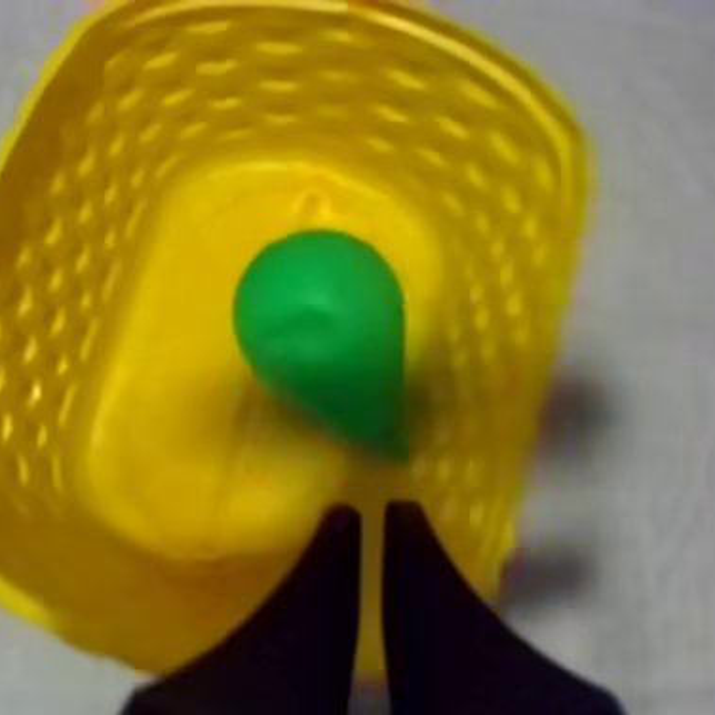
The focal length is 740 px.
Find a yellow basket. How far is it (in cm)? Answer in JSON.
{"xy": [25, 381], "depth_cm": 24.2}
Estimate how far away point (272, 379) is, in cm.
26.5
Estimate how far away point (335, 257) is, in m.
0.256
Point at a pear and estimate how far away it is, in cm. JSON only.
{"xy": [322, 337], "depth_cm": 25.5}
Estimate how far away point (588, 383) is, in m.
0.313
